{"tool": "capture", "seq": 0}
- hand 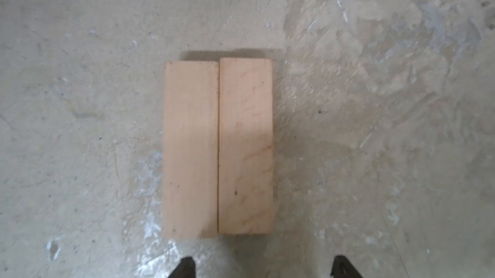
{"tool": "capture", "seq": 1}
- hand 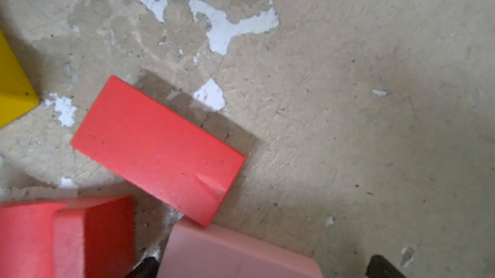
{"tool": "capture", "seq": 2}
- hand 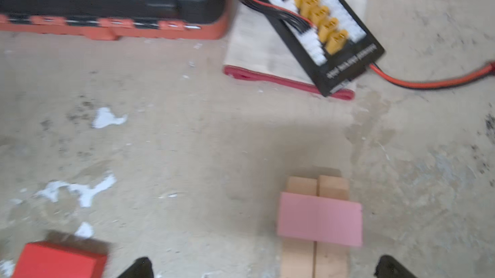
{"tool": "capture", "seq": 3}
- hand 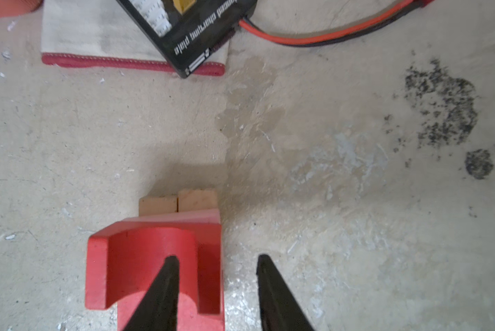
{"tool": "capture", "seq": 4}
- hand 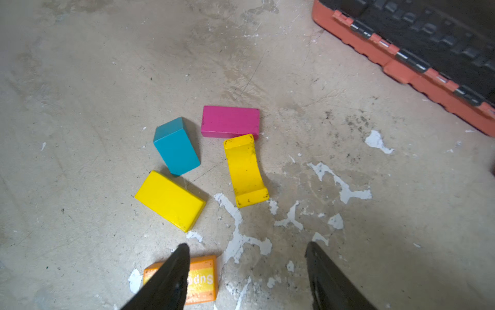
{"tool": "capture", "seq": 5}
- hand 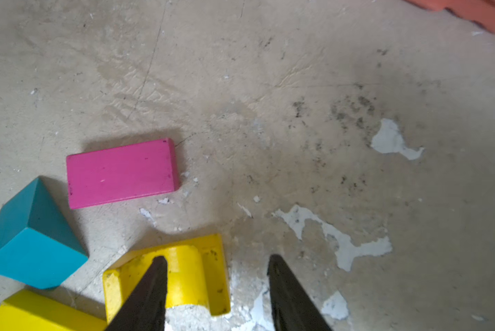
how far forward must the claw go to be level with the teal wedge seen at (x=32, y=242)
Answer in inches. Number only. 1.0
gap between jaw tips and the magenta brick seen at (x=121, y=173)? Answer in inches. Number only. 2.8
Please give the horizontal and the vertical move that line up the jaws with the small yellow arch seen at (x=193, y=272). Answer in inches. 0.4 to the left, 0.9 down
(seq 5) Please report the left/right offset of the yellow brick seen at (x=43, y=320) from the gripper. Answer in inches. 3.6 to the left
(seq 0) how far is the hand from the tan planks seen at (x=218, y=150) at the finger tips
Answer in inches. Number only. 2.0
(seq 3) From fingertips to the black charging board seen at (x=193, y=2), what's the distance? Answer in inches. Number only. 5.6
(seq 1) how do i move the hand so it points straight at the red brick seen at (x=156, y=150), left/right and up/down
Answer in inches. 1.6 to the left, 1.8 up
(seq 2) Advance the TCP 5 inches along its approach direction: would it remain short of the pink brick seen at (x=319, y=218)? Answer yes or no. no
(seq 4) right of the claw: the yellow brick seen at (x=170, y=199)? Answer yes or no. no
